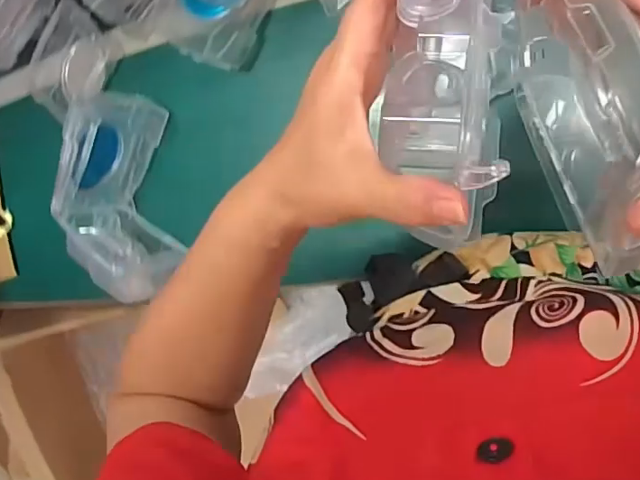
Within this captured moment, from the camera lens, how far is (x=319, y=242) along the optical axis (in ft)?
1.720

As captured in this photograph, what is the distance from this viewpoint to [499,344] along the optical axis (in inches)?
10.56

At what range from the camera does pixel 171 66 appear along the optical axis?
63.9cm

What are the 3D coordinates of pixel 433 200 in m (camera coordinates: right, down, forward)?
(0.044, -0.015, 0.209)

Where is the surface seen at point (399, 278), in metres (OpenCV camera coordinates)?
(0.062, 0.030, 0.428)

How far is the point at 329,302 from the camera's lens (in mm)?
636

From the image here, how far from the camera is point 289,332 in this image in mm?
627

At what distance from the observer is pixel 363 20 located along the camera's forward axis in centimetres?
22.8

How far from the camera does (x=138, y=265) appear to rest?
573mm

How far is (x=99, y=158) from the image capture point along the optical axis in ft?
1.984

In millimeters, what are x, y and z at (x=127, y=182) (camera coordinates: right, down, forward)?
(-240, -60, 650)

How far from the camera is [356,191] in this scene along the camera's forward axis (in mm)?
226
